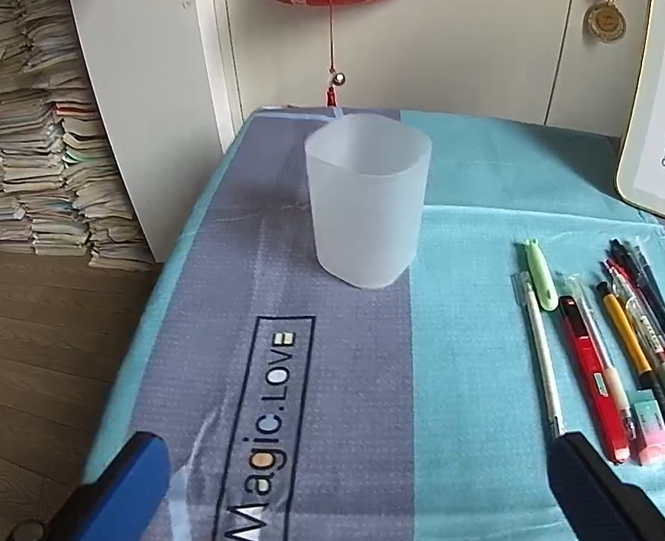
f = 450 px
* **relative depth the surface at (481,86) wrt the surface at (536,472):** 18 inches
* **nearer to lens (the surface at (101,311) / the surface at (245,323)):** The surface at (245,323)
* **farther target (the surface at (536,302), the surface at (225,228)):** The surface at (225,228)
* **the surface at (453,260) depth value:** 13 inches
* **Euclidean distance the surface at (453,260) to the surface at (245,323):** 6 inches
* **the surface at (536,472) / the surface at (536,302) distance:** 5 inches
